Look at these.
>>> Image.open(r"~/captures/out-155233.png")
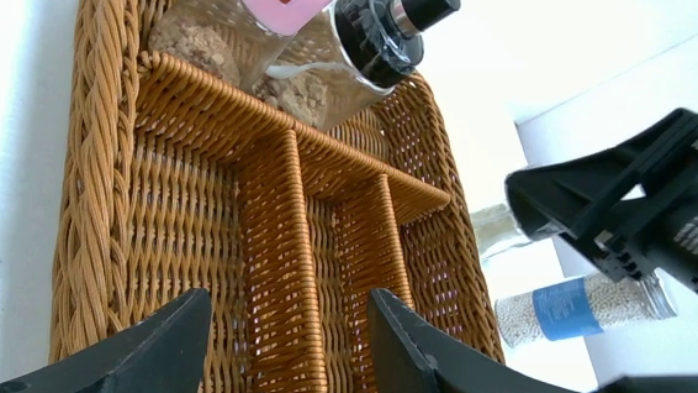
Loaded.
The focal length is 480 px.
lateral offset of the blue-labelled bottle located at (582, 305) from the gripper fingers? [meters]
Right: 0.273 m
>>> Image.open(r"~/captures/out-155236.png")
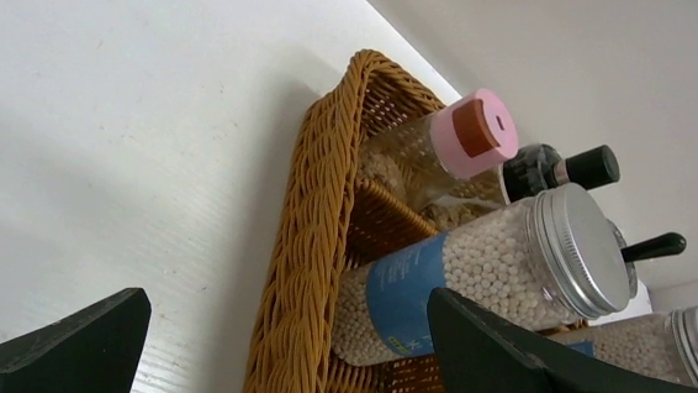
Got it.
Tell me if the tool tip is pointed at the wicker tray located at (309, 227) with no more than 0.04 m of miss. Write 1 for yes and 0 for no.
0
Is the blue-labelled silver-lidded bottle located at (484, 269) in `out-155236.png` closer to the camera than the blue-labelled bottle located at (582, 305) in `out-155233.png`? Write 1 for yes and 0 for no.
1
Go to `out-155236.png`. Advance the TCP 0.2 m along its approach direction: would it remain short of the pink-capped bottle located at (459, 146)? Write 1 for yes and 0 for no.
0
